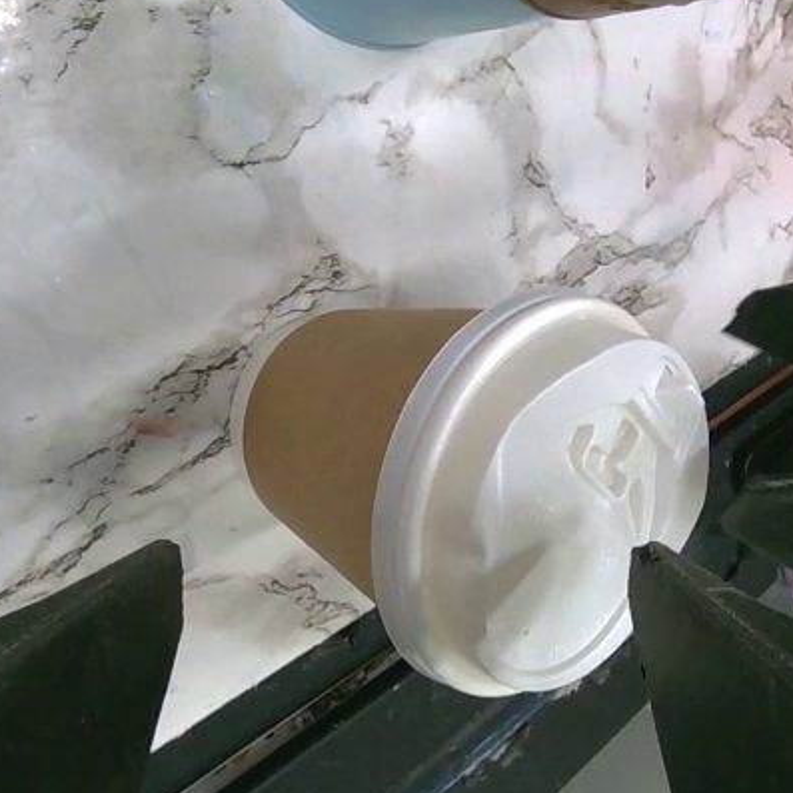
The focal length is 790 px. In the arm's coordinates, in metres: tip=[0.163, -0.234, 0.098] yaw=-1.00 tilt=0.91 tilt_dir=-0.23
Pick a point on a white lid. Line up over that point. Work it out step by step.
White lid: at (550, 440)
Where the gripper would land: (405, 559)
Gap right in the image ≈ 0.026 m
Gap up in the image ≈ 0.022 m
Image right, in the arm's axes = (cos(yaw), sin(yaw)) = (cos(-1.00), sin(-1.00)) = (0.540, -0.841)
Image up, in the arm's axes = (-sin(yaw), cos(yaw)) = (0.841, 0.540)
Move = gap right × image right + gap up × image up = 0.026 × (0.540, -0.841) + 0.022 × (0.841, 0.540) = (0.033, -0.010) m
New position = tip + move = (0.163, -0.234) + (0.033, -0.010) = (0.196, -0.244) m
Length of the move = √(0.033² + (-0.010)²) = 0.034 m
Lined up already (within 0.02 m)? 0.034 ≥ 0.02, so no
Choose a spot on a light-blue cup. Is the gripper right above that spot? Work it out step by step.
Light-blue cup: at (374, 10)
Where the gripper would land: (405, 559)
Gap right in the image ≈ 0.043 m, after correcting for the viewing angle (in raw pixels, the point is left of the landing spot)
Gap up in the image ≈ 0.111 m
Image right, in the arm's axes = (cos(yaw), sin(yaw)) = (cos(-1.00), sin(-1.00)) = (0.540, -0.841)
Image up, in the arm's axes = (-sin(yaw), cos(yaw)) = (0.841, 0.540)
Move = gap right × image right + gap up × image up = 0.043 × (0.540, -0.841) + 0.111 × (0.841, 0.540) = (0.117, 0.024) m
New position = tip + move = (0.163, -0.234) + (0.117, 0.024) = (0.280, -0.210) m
Length of the move = √(0.117² + 0.024²) = 0.119 m
Lined up (within 0.02 m)? 0.119 ≥ 0.02, so no
